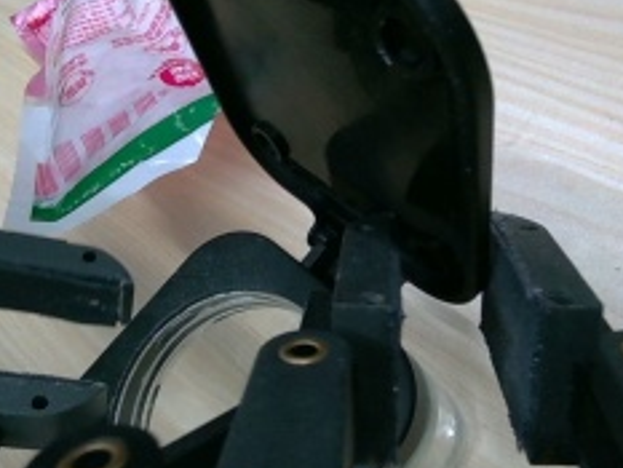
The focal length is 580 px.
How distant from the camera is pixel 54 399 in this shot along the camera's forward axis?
0.123 m

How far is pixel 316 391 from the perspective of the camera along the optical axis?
6.4 cm

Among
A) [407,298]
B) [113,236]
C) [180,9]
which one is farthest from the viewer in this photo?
[113,236]

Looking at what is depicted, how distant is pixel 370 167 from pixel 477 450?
0.438 ft

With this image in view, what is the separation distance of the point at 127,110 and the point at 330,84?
7.00 inches

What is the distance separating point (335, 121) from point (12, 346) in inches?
9.73

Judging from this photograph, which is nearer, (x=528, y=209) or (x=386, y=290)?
(x=386, y=290)

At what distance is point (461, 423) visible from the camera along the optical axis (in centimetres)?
18.8

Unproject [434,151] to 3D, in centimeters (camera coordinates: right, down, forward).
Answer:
(1.5, -1.0, 6.8)

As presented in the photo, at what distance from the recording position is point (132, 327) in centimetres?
15.0

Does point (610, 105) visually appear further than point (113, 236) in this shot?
No

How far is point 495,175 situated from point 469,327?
63 mm

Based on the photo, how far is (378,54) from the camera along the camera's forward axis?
6.2cm

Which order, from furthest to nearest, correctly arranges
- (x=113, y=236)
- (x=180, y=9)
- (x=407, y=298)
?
1. (x=113, y=236)
2. (x=407, y=298)
3. (x=180, y=9)

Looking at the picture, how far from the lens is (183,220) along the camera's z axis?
0.273 metres

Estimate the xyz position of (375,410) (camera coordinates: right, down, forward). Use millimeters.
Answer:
(8, 23, 75)

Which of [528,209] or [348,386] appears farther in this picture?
[528,209]

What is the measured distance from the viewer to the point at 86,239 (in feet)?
0.955

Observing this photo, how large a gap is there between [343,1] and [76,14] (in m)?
0.281

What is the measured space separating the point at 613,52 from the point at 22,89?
325mm

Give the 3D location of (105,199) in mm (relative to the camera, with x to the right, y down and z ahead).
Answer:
(-71, -12, 216)

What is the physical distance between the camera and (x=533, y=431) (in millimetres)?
74

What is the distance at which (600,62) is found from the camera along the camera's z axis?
225mm
